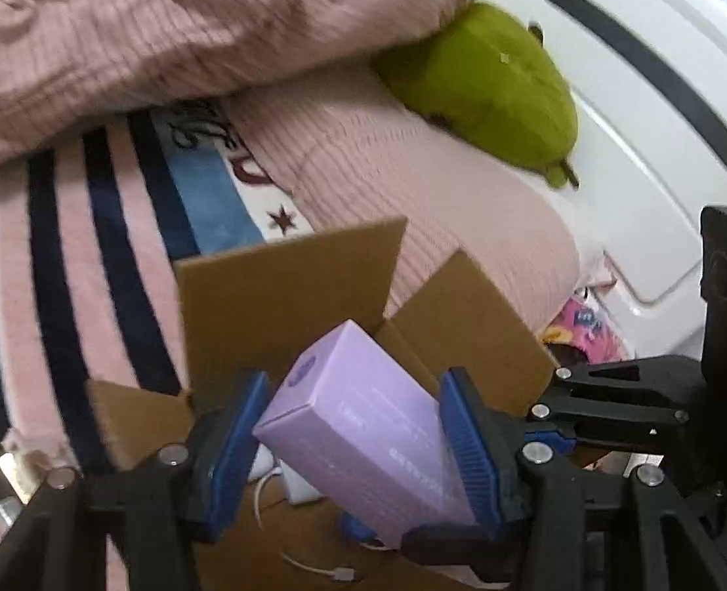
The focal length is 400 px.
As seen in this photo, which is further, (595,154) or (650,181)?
(595,154)

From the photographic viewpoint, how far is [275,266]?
0.17m

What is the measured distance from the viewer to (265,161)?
437mm

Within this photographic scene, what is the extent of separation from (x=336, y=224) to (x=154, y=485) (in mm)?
358

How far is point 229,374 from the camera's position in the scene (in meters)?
0.19

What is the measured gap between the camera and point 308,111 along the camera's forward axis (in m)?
0.44

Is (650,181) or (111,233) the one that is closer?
(111,233)

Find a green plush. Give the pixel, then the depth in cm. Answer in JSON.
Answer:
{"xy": [488, 84], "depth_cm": 47.2}

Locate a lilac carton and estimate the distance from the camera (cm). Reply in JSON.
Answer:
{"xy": [370, 445], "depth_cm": 8.4}

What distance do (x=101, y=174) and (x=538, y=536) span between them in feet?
1.45

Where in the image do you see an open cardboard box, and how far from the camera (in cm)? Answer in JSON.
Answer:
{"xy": [291, 301], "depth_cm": 18.8}

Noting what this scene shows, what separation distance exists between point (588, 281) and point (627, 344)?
142 mm

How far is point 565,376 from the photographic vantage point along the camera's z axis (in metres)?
0.15

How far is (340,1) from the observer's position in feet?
1.19

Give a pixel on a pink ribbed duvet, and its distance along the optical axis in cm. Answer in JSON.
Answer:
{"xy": [107, 25], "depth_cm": 24.2}

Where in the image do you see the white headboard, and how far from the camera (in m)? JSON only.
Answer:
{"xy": [652, 45], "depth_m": 0.433}

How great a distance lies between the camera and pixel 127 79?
0.893 feet

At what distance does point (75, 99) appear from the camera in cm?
24.9

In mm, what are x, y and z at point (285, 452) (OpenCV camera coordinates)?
(-18, 37, 88)

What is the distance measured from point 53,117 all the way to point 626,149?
2.464ft

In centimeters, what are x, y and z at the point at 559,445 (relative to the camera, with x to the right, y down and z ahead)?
(6.6, 5.2, 11.9)

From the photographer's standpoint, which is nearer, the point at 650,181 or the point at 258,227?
the point at 258,227
